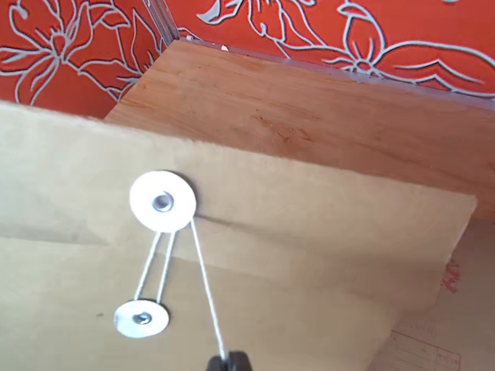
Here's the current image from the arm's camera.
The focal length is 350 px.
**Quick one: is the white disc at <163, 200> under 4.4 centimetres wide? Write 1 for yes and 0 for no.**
1

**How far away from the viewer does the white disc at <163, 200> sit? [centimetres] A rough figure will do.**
About 13 centimetres.

